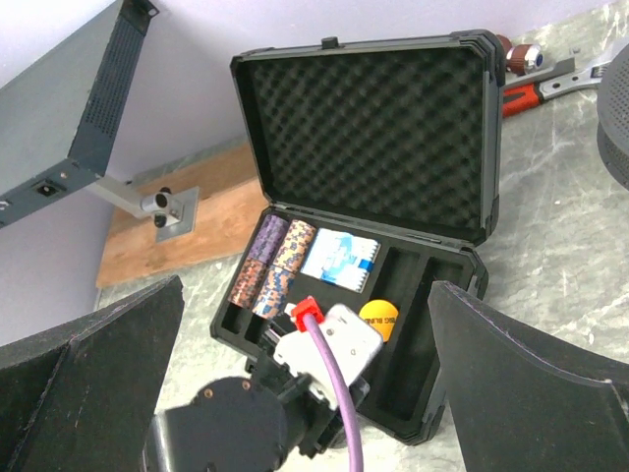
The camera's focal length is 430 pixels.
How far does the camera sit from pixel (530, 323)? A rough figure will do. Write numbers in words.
Eighteen inches

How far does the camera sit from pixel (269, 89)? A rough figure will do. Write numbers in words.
Twenty-two inches

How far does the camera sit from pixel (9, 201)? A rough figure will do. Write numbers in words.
Twenty inches

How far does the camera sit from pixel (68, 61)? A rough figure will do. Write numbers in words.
Twenty-three inches

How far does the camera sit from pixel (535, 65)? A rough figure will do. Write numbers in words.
Twenty-one inches

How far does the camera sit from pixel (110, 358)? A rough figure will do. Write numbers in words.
Four inches

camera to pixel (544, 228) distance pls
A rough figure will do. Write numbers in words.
Nineteen inches

